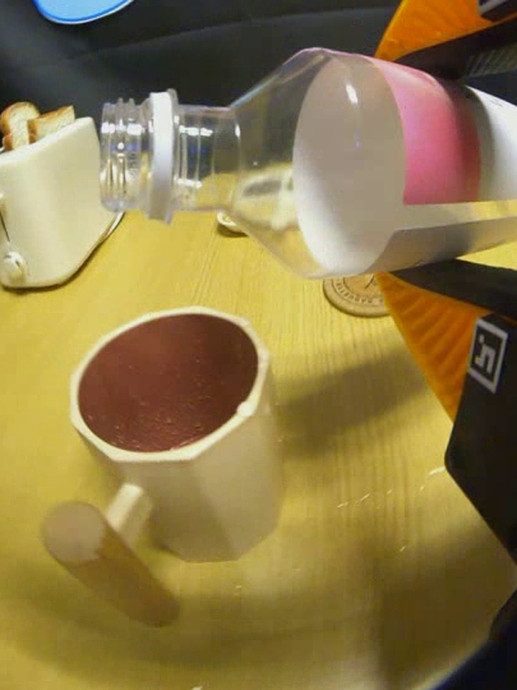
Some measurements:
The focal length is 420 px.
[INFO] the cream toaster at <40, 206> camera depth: 0.351 m.
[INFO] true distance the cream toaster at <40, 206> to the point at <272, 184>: 0.376 m.
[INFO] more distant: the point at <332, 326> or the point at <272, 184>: The point at <332, 326>.
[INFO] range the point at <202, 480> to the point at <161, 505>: 0.024 m.
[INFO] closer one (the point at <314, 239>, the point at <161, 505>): The point at <314, 239>.
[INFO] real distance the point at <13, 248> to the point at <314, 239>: 0.422 m.
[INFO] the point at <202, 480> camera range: 0.135 m.
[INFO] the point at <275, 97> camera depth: 0.085 m.
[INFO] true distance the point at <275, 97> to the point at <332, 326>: 0.229 m.
